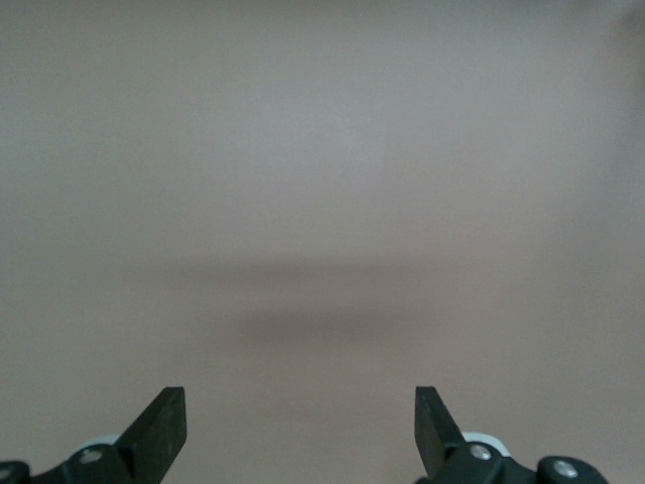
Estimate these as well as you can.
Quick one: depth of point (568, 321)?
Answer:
Roughly 59.6 centimetres
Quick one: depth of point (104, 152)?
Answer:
Roughly 53.6 centimetres
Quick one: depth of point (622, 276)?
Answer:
Roughly 58.8 centimetres
